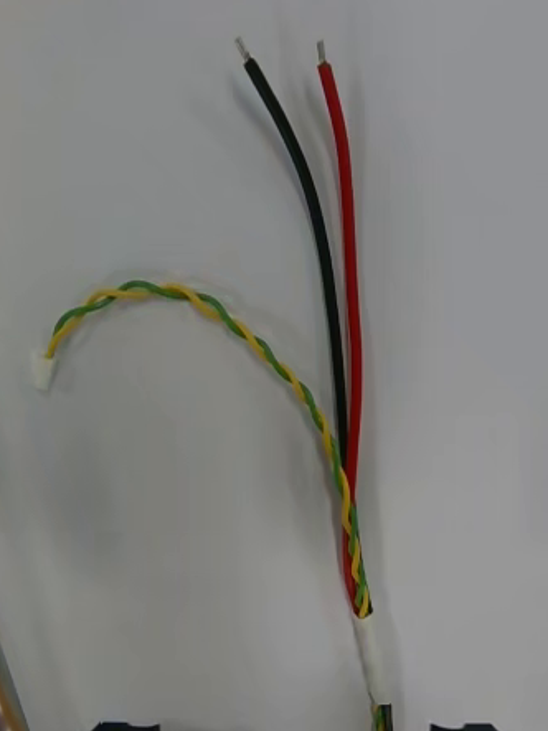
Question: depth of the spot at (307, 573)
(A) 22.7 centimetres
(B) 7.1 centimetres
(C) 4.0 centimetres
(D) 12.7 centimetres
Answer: (D) 12.7 centimetres

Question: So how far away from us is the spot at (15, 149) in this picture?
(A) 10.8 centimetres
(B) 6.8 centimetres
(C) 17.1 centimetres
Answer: (A) 10.8 centimetres

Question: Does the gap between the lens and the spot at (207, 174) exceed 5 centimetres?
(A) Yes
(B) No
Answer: (A) Yes

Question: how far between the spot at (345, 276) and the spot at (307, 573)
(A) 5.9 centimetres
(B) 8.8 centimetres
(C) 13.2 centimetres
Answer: (A) 5.9 centimetres

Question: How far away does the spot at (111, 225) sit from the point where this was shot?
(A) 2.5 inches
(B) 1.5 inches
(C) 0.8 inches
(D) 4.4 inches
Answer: (D) 4.4 inches

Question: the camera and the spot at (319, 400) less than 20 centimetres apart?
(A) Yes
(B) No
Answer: (A) Yes

